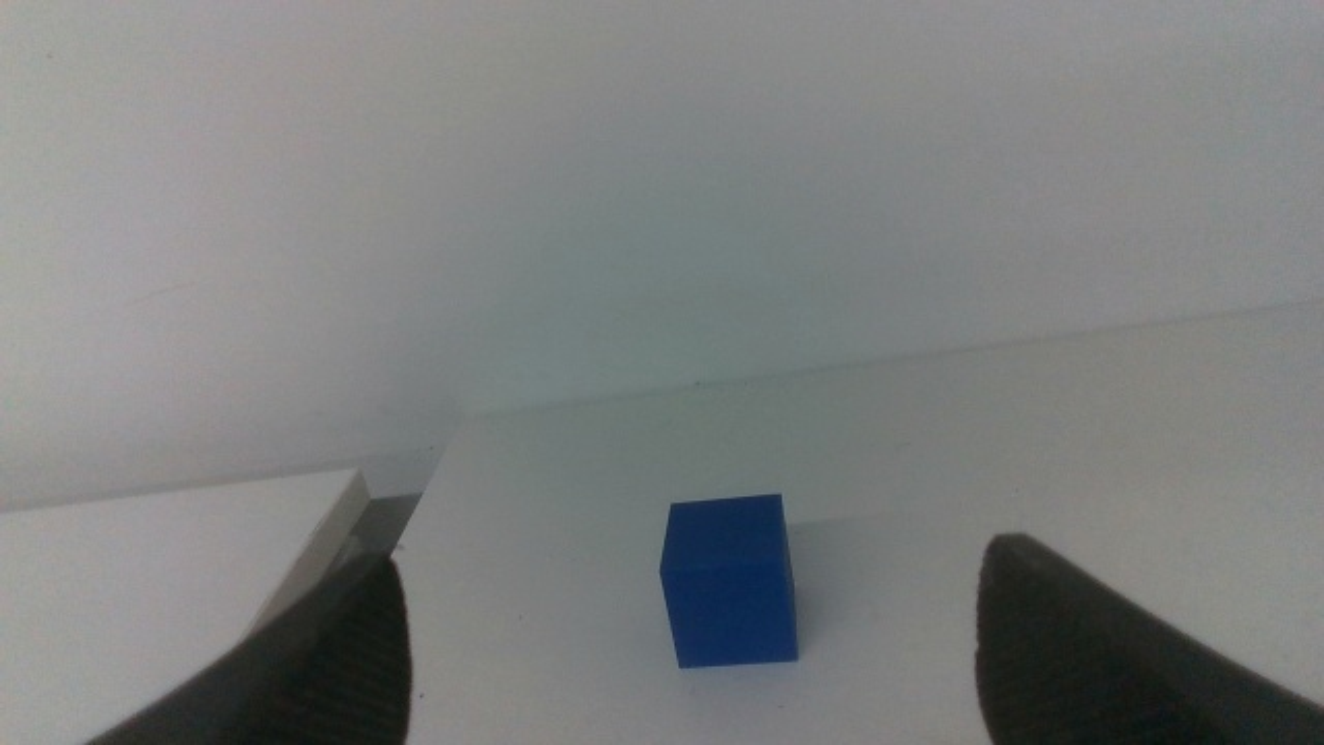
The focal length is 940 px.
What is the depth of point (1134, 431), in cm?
50.2
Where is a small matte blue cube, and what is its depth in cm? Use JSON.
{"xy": [731, 580], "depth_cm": 37.2}
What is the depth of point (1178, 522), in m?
0.426
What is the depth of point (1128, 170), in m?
0.573
